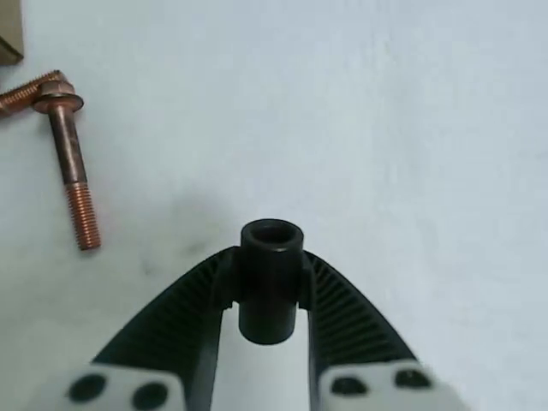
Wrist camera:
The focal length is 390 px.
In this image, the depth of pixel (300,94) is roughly eighteen centimetres.
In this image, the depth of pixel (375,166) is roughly eighteen centimetres.
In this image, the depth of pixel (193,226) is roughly eighteen centimetres.
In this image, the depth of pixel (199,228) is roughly eighteen centimetres.
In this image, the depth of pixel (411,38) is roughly nineteen centimetres.
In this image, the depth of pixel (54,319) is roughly seventeen centimetres.
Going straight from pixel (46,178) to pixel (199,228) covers eight centimetres.
